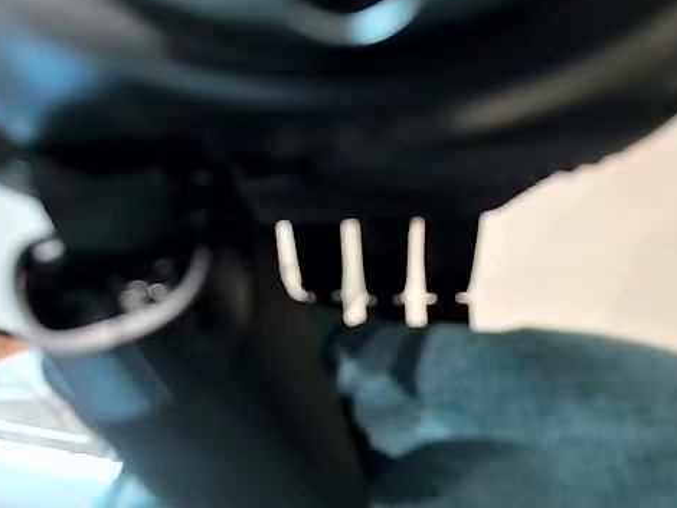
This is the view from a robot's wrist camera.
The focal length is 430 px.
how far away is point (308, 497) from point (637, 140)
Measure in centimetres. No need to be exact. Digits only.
8

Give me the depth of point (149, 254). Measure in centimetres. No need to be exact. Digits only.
6

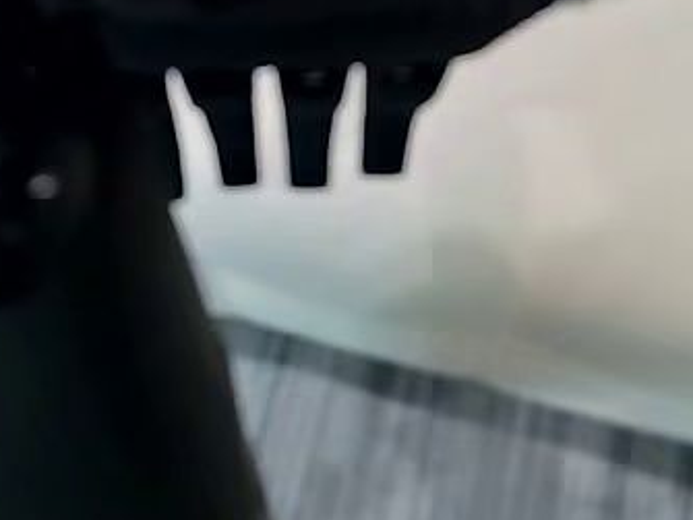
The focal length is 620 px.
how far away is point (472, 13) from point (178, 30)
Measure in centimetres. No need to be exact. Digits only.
3

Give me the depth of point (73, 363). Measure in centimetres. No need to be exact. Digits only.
7

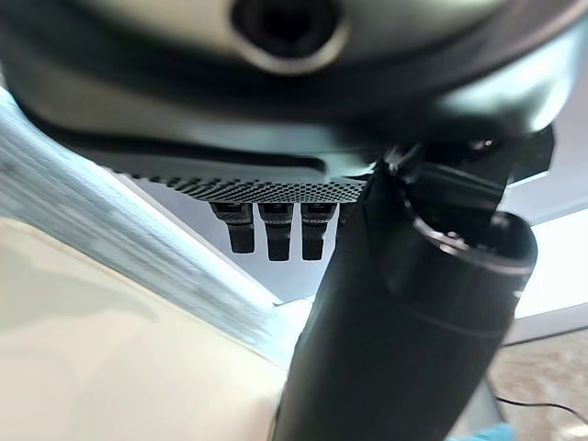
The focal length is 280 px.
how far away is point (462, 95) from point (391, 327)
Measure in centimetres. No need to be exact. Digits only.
5

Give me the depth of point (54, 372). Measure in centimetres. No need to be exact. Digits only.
17

